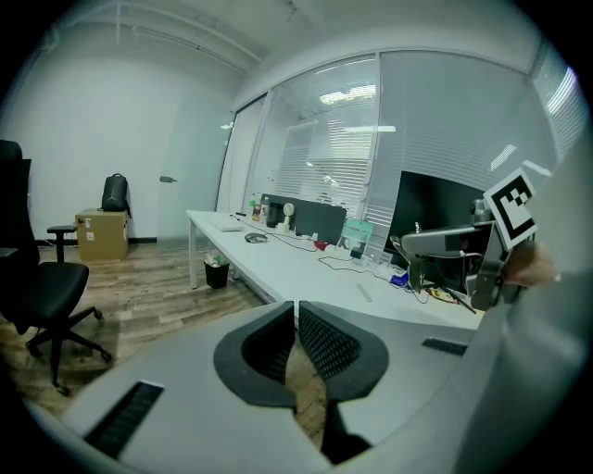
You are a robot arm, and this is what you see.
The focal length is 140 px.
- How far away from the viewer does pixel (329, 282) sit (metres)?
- Roughly 0.407 metres.
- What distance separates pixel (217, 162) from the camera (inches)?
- Pixel (217, 162) sits about 77.0 inches away.
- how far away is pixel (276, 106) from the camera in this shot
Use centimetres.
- Depth: 126.8 centimetres.
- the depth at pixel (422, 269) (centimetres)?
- Maybe 14.0 centimetres.
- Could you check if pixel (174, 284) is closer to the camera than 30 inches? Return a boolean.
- false
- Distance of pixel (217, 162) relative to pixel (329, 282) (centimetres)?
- Close to 246.0 centimetres.
